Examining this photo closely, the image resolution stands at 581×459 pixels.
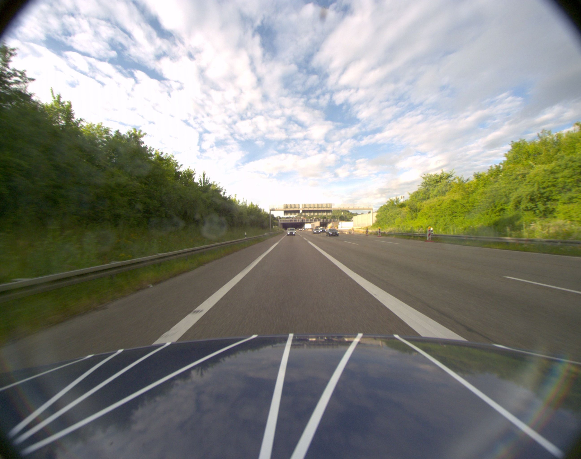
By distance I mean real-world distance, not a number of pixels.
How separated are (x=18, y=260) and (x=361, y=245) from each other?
57.2ft

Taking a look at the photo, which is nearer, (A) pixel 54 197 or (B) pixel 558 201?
(A) pixel 54 197

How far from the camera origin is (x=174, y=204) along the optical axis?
47.4ft

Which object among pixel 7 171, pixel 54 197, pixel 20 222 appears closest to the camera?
pixel 7 171

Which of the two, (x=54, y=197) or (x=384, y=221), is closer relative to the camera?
(x=54, y=197)

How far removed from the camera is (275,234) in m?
49.8

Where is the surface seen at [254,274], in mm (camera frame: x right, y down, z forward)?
(-1396, 1606, 7613)

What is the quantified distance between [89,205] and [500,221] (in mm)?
30661

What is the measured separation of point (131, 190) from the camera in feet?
40.6

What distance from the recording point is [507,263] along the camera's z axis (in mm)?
8499

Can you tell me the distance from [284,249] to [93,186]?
12.0m

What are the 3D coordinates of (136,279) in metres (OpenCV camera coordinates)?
(-4.75, 1.46, 6.25)

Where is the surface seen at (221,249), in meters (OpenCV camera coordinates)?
(-4.66, 1.20, 13.54)

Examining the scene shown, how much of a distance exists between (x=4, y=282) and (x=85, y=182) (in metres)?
8.57

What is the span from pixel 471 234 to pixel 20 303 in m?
24.6

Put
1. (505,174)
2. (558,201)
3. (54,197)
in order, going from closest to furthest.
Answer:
(54,197)
(558,201)
(505,174)

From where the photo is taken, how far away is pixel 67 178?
28.0 ft

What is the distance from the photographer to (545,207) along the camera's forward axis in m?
17.0

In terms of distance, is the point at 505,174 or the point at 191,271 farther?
the point at 505,174

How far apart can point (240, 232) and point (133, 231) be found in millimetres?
20064

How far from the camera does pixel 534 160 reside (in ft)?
75.2

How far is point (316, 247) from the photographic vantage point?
16.7m

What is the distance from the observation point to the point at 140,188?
13.5 meters
